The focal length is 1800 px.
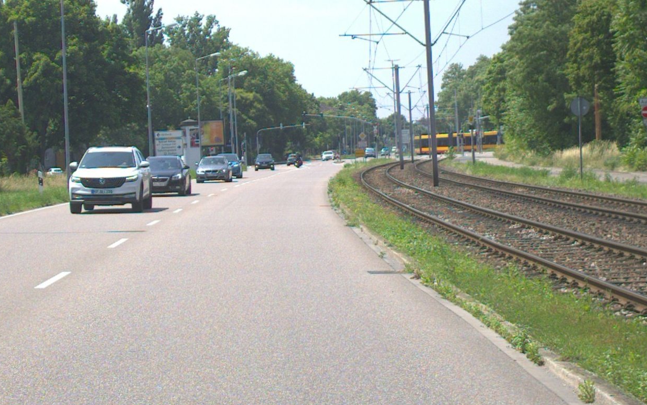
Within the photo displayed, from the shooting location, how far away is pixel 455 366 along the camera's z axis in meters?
12.5

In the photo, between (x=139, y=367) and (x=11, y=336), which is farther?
(x=11, y=336)

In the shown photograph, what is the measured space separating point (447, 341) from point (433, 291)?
16.2 ft

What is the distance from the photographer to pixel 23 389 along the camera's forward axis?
36.9 ft

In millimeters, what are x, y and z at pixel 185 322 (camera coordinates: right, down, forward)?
(-1194, 1036, 15584)

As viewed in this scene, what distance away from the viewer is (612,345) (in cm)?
1326

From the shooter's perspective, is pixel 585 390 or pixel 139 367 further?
pixel 139 367

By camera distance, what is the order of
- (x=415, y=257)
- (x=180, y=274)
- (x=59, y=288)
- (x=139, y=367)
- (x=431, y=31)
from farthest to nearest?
(x=431, y=31) → (x=415, y=257) → (x=180, y=274) → (x=59, y=288) → (x=139, y=367)

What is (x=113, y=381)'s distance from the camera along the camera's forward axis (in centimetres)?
1170

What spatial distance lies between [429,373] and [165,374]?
5.86ft

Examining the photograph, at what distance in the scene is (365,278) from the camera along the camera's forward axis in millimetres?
21069

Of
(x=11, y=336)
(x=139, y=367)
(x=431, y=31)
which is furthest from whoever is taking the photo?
(x=431, y=31)

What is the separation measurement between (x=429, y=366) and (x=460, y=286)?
6224 mm

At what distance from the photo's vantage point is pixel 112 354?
43.2ft

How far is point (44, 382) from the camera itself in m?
11.7

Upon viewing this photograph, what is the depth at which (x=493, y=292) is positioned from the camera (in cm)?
1772

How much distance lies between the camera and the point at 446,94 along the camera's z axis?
69.5 metres

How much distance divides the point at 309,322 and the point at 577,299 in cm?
290

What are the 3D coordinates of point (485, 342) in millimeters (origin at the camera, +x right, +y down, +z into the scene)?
(1261, 1078, 14078)

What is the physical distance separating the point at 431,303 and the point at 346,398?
6570 mm

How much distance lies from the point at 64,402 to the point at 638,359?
3.94m

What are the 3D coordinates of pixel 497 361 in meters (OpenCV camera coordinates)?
(1.23, 1.11, 12.76)

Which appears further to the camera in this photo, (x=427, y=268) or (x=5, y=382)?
(x=427, y=268)
